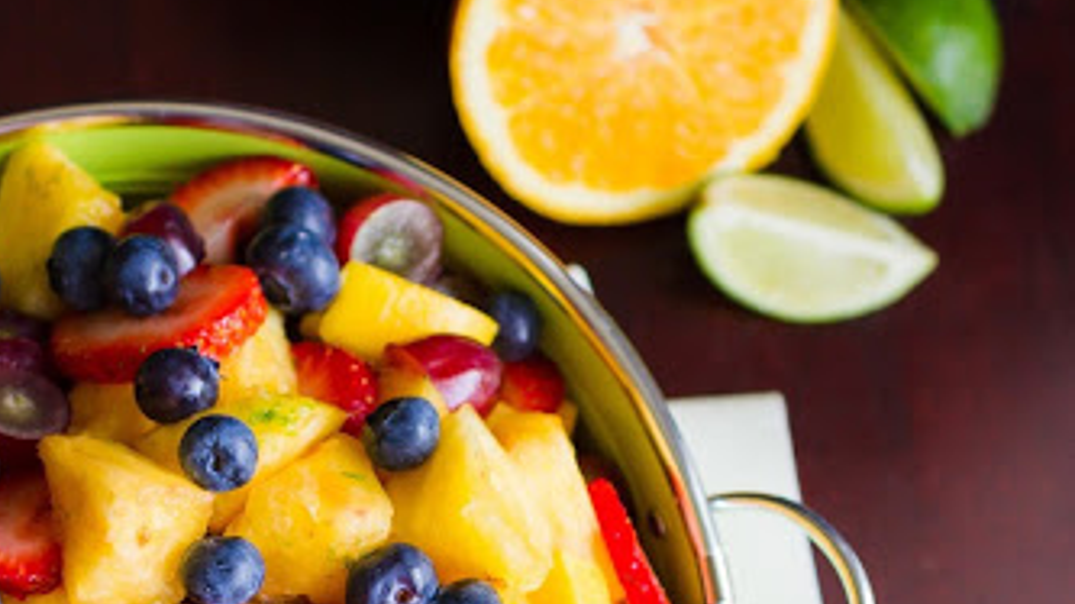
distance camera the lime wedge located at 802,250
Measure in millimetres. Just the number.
550

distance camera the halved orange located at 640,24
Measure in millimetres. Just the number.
534

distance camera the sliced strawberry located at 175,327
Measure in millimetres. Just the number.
467

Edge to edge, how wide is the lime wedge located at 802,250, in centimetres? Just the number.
2.6

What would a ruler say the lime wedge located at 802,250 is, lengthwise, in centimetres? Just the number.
4.6

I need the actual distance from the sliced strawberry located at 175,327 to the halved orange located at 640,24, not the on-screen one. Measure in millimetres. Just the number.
123

